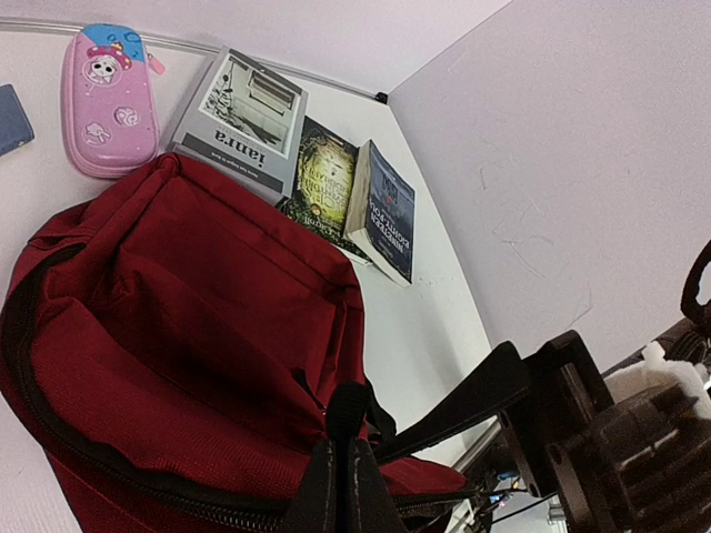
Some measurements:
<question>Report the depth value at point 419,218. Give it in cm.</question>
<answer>70.6 cm</answer>
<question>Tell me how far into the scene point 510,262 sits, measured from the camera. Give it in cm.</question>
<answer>69.8 cm</answer>
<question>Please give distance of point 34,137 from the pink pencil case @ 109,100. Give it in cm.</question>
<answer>9.0 cm</answer>
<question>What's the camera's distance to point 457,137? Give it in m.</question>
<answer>0.751 m</answer>
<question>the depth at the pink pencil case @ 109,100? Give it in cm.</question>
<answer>32.0 cm</answer>
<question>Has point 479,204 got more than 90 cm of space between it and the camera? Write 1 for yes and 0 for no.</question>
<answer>0</answer>
